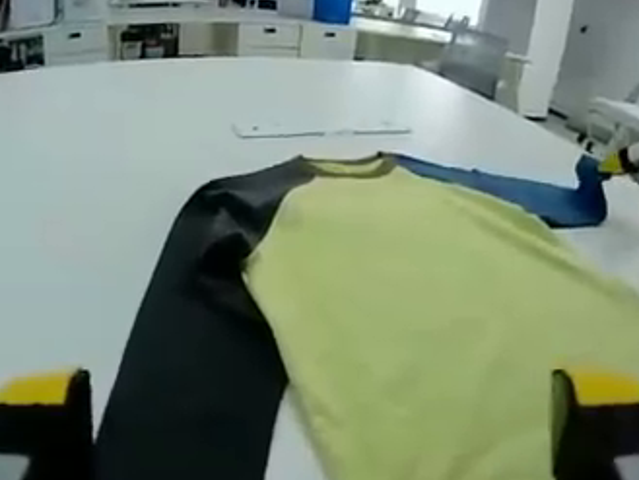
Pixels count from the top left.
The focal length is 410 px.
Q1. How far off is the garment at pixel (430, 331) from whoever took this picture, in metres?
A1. 0.292 metres from the camera.

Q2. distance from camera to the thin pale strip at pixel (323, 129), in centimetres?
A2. The thin pale strip at pixel (323, 129) sits about 62.4 centimetres away.

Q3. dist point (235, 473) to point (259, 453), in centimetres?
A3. About 1.8 centimetres.

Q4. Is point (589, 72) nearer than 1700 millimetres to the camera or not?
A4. No

